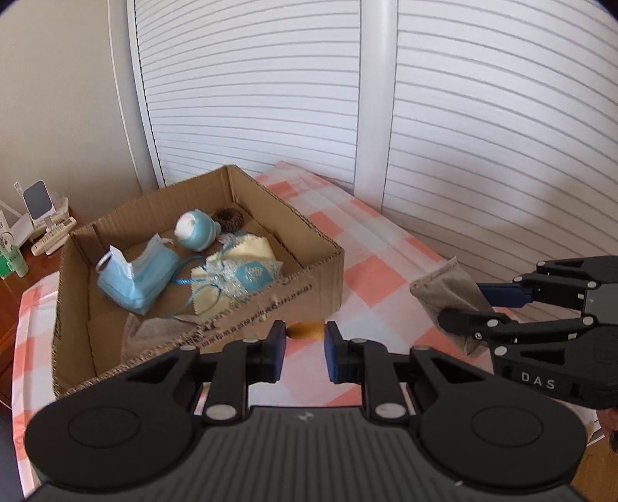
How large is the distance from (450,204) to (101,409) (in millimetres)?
422

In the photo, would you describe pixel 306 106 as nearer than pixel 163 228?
No

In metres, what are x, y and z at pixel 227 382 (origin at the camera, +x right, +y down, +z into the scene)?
(-0.021, 0.033, 0.071)

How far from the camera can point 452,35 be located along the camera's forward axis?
228 millimetres

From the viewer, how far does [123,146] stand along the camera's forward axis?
29.32 inches

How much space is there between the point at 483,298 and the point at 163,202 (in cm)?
37.2

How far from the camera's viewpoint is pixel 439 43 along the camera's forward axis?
244 mm

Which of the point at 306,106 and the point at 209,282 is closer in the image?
the point at 209,282

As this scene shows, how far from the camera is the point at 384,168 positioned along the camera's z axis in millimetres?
395

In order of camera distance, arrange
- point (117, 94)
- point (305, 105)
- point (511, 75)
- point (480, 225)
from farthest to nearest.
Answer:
point (117, 94) > point (305, 105) > point (480, 225) > point (511, 75)

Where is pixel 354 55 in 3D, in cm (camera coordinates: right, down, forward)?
(7.1, -29.7, 34.3)

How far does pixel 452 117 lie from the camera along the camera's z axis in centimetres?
29.6

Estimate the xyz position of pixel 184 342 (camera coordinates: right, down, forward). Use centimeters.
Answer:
(-7.8, 5.4, 16.9)

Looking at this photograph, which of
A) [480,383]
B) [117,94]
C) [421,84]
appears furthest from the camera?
[117,94]

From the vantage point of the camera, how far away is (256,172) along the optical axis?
0.608 meters

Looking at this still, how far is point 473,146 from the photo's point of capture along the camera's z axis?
0.987 ft

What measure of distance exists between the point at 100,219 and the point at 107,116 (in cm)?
62.9

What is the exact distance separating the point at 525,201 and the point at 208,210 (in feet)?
1.437

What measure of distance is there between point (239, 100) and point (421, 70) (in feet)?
1.222

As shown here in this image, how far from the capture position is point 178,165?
774mm

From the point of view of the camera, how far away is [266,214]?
0.330 meters

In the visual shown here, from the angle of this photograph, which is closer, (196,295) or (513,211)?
(196,295)

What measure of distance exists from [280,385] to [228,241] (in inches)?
7.16
